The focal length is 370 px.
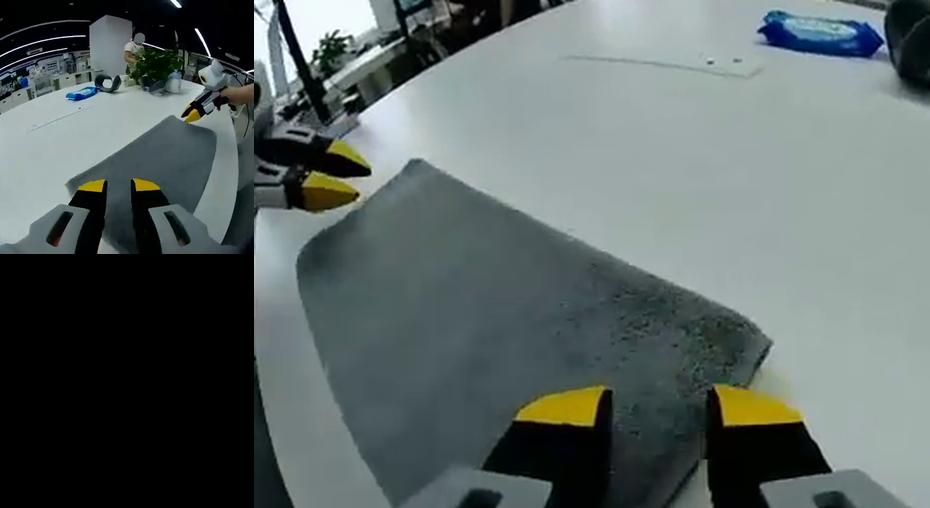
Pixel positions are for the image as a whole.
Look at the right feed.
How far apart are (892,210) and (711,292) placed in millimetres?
140

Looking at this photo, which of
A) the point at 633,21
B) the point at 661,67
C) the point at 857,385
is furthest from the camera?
the point at 633,21

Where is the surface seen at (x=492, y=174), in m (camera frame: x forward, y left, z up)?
(0.312, 0.091, 0.069)

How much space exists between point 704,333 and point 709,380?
0.02 m

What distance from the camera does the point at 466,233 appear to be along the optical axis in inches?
9.66

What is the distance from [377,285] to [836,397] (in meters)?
0.29

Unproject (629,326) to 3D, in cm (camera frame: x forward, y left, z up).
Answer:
(16.5, -1.7, -3.3)

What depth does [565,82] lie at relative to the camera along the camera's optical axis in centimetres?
42.2

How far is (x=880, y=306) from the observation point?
14.3cm

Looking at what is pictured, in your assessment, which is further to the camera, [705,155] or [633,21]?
[633,21]

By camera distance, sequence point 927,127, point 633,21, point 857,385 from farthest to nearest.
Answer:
1. point 633,21
2. point 927,127
3. point 857,385

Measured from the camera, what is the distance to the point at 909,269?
14.8 cm

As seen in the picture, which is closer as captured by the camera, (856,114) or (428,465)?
(428,465)

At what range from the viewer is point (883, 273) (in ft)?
0.50

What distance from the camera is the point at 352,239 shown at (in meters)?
0.28

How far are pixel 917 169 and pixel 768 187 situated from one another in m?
0.14

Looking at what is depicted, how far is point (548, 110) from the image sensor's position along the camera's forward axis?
1.227 ft

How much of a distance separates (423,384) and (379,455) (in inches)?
2.02

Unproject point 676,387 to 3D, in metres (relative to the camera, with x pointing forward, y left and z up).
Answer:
(0.139, -0.033, -0.055)

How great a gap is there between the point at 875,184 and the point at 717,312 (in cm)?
16.3

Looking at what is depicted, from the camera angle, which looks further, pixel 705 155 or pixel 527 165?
pixel 527 165

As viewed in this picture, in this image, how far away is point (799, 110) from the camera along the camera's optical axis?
274 millimetres

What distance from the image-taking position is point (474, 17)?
1.83 meters
